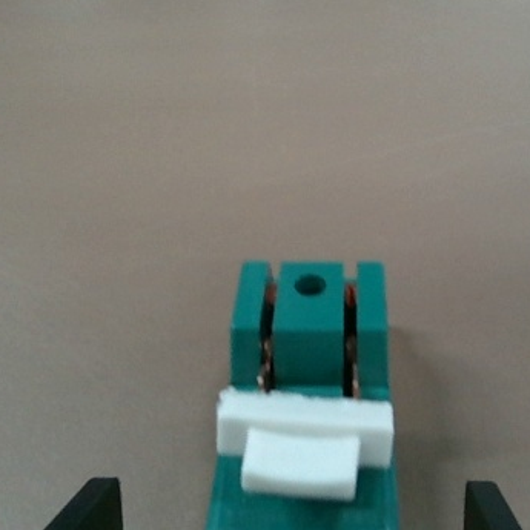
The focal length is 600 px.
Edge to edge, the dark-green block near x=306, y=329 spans 18 millimeters.
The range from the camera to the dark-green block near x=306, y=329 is 152 millimeters.
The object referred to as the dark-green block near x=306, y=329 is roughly 36 millimeters long.
